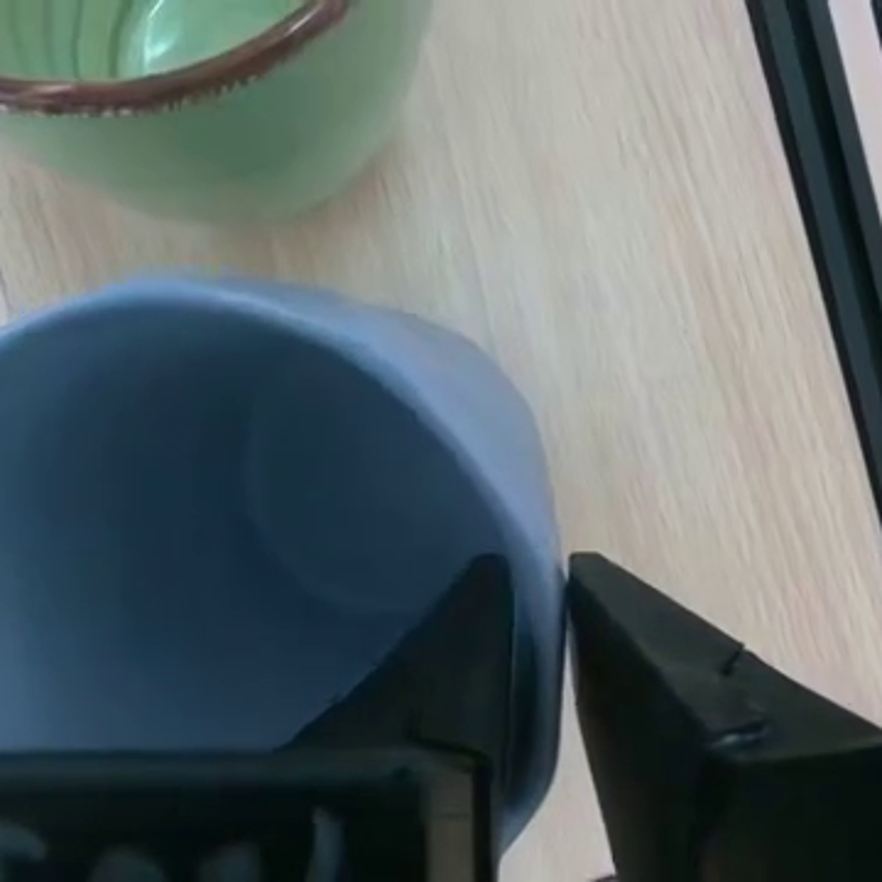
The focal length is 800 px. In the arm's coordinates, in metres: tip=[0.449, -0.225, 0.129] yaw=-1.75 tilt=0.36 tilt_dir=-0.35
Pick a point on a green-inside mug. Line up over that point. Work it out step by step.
Green-inside mug: at (214, 106)
Spot straight below the gripper: (473, 516)
Gap right in the image ≈ -0.040 m
Gap up in the image ≈ 0.059 m
Image right, in the arm's axes = (cos(yaw), sin(yaw)) = (cos(-1.75), sin(-1.75)) = (-0.178, -0.984)
Image up, in the arm's axes = (-sin(yaw), cos(yaw)) = (0.984, -0.178)
Move = gap right · image right + gap up · image up = -0.040 · (-0.178, -0.984) + 0.059 · (0.984, -0.178) = (0.065, 0.029) m
Goal = tip + move = (0.449, -0.225) + (0.065, 0.029) = (0.514, -0.196) m
Distance to move = √(0.065² + 0.029²) = 0.071 m
Lined up before the move (within 0.02 m)? 0.071 ≥ 0.02, so no
